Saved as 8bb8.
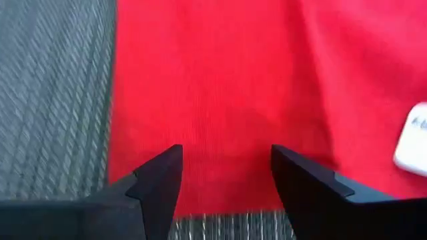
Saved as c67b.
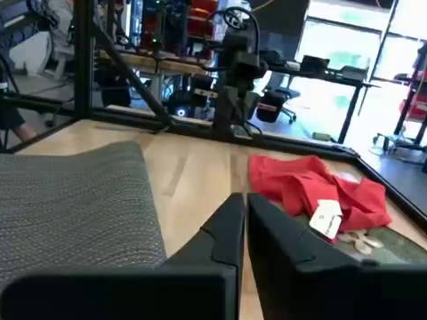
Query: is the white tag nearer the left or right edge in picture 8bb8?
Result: Right
